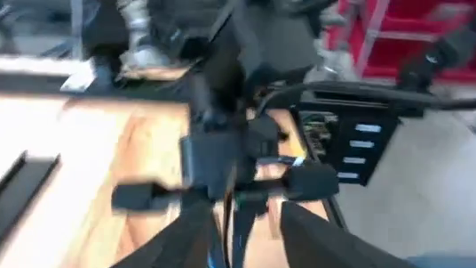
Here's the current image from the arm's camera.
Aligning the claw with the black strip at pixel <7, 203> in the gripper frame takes 26.7 cm left and 10.7 cm down.
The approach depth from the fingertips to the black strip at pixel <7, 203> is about 20.8 cm.
